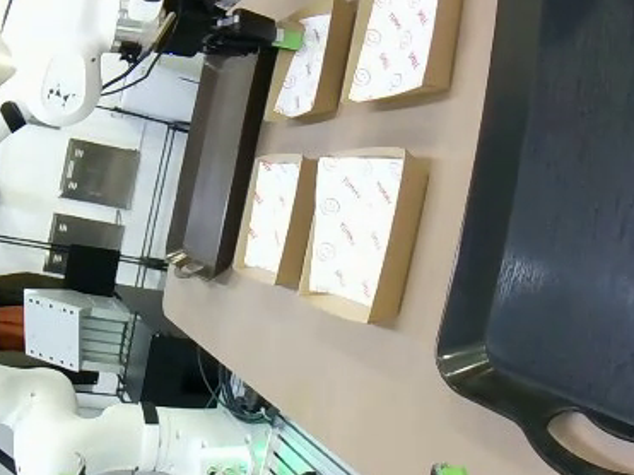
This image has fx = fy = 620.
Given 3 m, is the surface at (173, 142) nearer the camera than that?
No
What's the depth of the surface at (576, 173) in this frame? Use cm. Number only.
36.3
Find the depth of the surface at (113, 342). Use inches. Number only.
78.6
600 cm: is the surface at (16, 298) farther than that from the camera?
No
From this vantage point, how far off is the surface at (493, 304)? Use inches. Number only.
15.9
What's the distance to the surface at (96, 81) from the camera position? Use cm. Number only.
66.6
